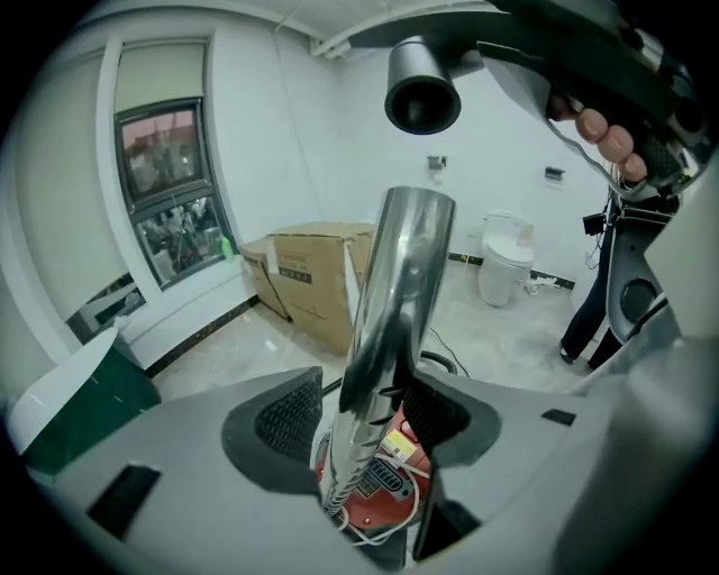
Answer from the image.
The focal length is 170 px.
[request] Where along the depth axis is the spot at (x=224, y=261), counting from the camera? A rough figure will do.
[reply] 49 inches
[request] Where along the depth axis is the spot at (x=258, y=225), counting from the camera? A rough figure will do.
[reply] 49 inches
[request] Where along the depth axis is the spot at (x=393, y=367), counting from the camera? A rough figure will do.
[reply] 3 inches
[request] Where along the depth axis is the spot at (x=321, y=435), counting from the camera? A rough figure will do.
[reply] 22 inches
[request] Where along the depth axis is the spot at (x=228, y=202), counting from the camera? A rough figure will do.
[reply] 41 inches
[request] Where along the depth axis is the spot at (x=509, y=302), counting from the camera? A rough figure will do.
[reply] 44 inches
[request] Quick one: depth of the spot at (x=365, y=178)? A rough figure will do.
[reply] 74 inches
